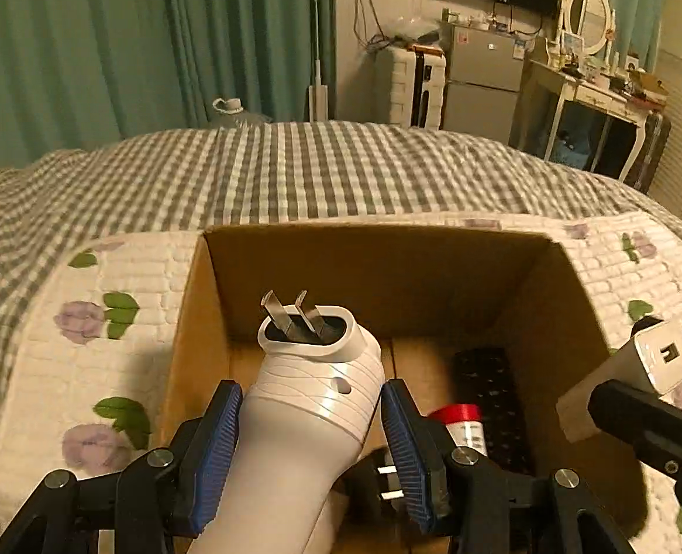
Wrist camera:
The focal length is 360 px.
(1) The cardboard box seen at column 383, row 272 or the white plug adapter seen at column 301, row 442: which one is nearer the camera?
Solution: the white plug adapter
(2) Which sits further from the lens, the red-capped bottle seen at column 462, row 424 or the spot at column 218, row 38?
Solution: the spot at column 218, row 38
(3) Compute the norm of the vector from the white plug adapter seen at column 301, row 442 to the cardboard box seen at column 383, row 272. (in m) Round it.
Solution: 0.14 m
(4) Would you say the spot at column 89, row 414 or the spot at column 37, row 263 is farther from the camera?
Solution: the spot at column 37, row 263
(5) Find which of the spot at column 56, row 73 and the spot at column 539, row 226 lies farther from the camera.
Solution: the spot at column 56, row 73
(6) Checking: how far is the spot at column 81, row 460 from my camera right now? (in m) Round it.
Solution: 0.16 m
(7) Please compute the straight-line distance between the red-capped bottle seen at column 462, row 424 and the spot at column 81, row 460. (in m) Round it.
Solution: 0.24 m
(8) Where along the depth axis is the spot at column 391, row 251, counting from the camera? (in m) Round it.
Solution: 0.20 m
